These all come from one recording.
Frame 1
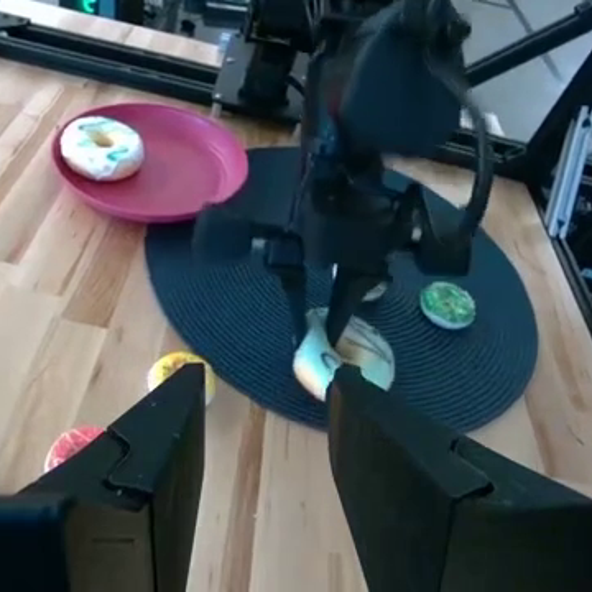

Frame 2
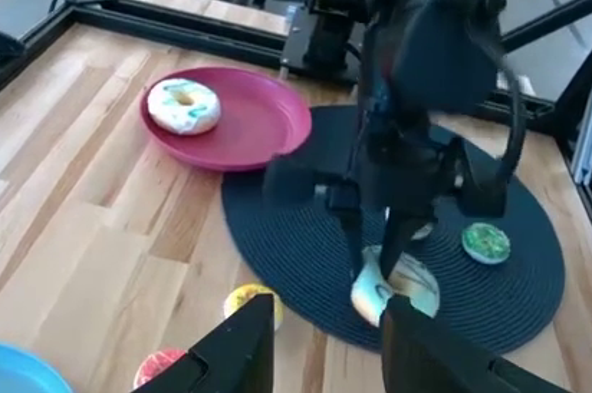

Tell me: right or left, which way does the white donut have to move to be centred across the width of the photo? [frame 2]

right

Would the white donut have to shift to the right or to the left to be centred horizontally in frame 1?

right

